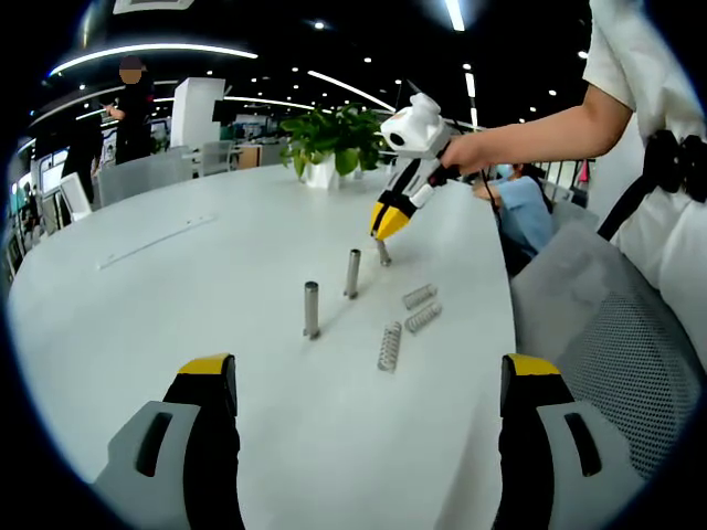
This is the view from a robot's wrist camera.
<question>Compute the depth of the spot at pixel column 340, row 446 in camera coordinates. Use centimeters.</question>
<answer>12.2 cm</answer>
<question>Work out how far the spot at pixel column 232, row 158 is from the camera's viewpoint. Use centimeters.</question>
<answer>273.7 cm</answer>
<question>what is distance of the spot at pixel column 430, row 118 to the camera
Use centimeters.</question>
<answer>24.7 cm</answer>
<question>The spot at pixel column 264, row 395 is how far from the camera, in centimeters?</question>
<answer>14.8 cm</answer>
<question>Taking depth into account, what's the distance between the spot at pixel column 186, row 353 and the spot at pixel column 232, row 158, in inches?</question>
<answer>135.2 in</answer>
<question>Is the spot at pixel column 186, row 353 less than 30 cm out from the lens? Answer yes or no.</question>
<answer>yes</answer>
